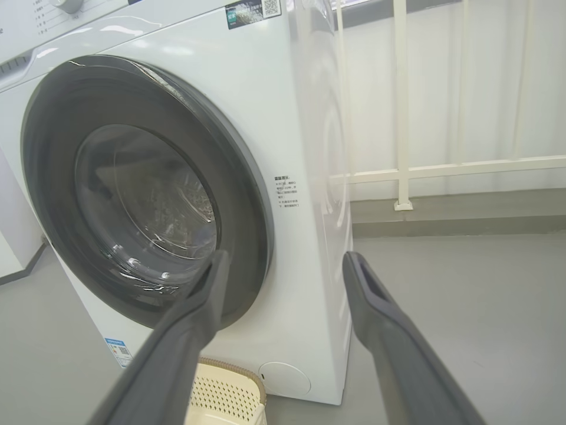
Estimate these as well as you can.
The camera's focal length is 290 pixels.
Seen from the camera, pixel (359, 178) lies at a depth of 132.5 cm.
The camera sees pixel (190, 217) at a depth of 52.1 cm.
Pixel (3, 207) lies at roughly 156.5 cm from the camera.
